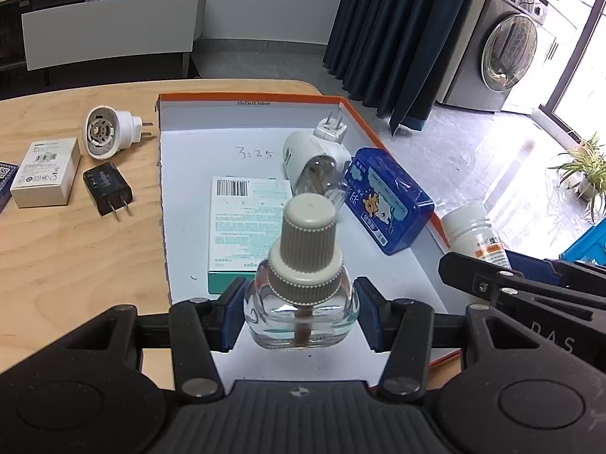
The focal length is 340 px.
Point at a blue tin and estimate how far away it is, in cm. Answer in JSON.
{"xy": [388, 201], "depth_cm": 29.9}
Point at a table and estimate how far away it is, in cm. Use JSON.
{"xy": [51, 260], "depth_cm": 22.5}
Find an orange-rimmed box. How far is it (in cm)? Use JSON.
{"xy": [355, 122], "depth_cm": 40.2}
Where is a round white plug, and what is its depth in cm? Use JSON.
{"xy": [108, 133], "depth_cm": 30.7}
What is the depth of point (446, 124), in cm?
155.5
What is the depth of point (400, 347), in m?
0.075
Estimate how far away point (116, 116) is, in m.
0.298
